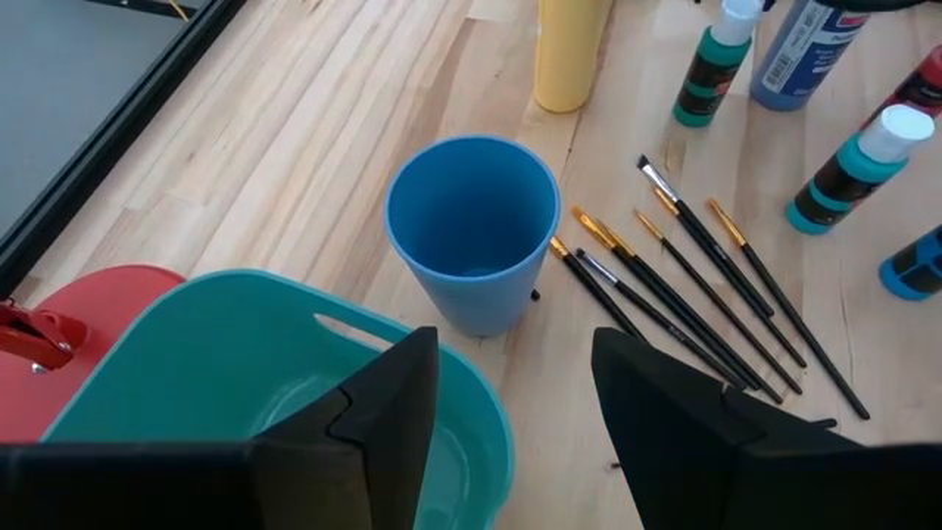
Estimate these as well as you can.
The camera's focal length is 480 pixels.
Q1. If the white cap near (901, 127) and the blue cup were both pushed rightward across the camera's view, which of the white cap near (901, 127) or the blue cup would be in the lead?
A1. The white cap

Q2. From the camera's perspective, is 'to the right of the blue cup' a wrong description of where the white cap near (901, 127) is?
A2. No

Q3. In a 1x2 grid whose cells are indexed by decreasing x, which cell contains the teal bin near (227, 355), column 0 or column 1?
A3. Column 1

Q4. Suppose a robot drags the teal bin near (227, 355) a little to the right. Relative to the image, is that toward the centre or away from the centre?
A4. Toward the centre

